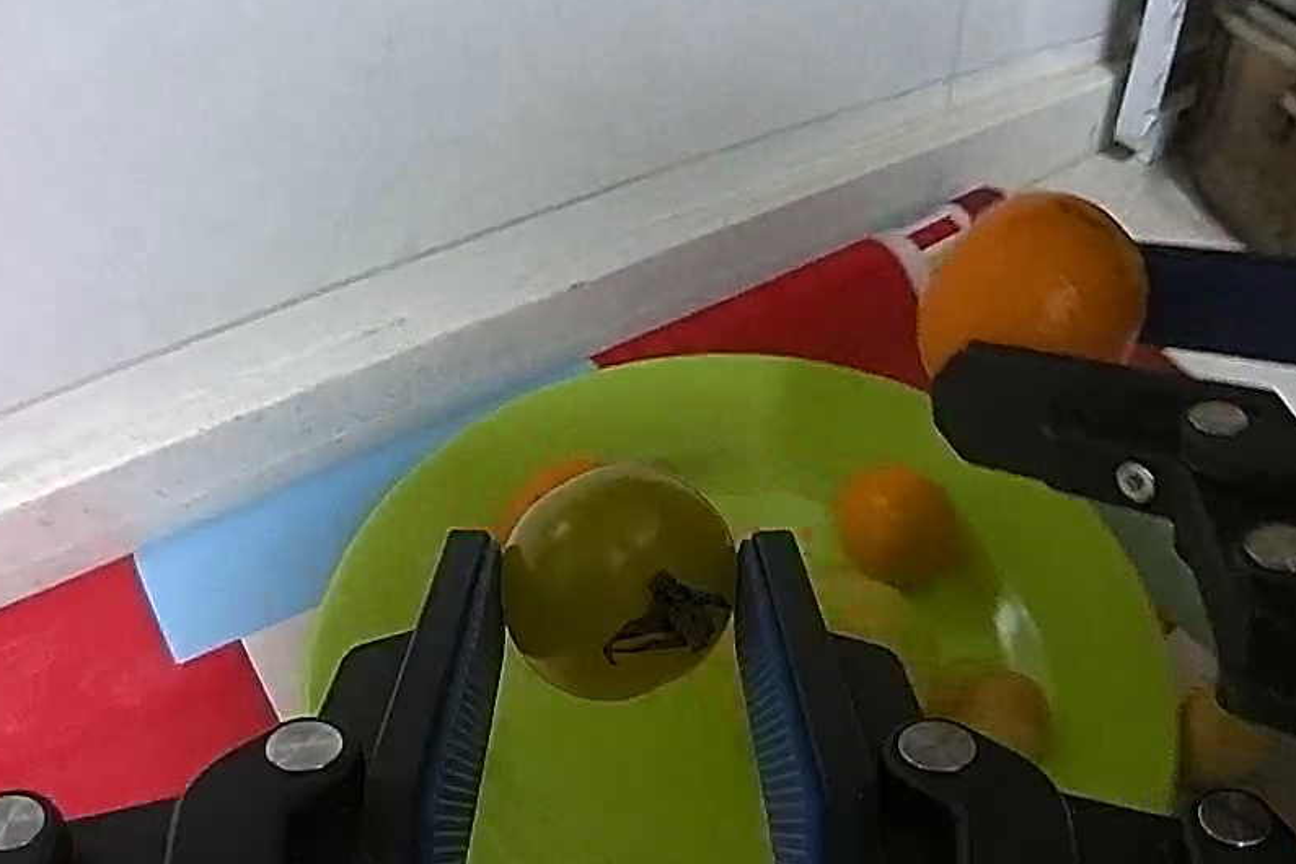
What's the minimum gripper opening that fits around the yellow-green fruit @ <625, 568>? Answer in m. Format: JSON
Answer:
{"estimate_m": 0.029}
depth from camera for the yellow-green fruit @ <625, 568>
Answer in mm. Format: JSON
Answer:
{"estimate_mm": 111}
